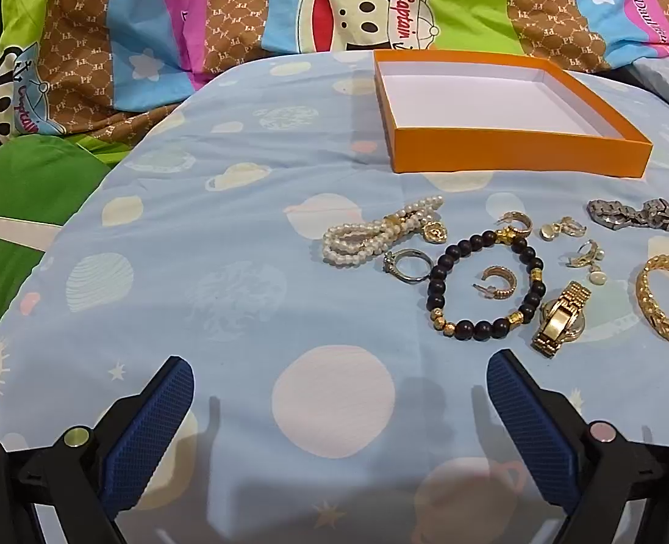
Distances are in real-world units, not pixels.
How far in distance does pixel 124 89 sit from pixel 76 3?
175 mm

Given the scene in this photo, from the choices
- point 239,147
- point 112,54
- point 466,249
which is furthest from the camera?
point 112,54

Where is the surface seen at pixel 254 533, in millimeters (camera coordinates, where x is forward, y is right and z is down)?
(105, -27, 91)

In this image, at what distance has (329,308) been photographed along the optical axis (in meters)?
0.169

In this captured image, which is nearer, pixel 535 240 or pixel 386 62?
pixel 535 240

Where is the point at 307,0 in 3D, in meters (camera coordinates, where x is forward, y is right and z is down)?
(0.462, -0.042, -0.411)

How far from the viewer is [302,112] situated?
317mm

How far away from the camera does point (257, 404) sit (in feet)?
0.458

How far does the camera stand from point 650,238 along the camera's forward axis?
0.574 feet

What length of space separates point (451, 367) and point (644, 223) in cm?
17.5

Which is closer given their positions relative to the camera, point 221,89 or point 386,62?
point 386,62

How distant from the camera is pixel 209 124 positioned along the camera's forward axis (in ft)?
1.043

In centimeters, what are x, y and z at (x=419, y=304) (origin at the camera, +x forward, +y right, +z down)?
(16.6, 3.8, 1.5)

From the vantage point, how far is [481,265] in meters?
0.179

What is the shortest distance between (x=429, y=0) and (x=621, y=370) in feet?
1.852

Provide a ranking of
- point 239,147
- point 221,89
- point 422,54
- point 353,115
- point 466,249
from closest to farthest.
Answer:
1. point 466,249
2. point 239,147
3. point 353,115
4. point 422,54
5. point 221,89

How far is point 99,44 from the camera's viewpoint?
425mm

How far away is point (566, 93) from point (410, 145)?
9.51 inches

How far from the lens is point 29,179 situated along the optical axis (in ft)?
1.163

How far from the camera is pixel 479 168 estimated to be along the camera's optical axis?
8.93 inches

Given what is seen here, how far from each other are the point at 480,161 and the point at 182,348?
0.671 ft

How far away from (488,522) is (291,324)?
115 millimetres
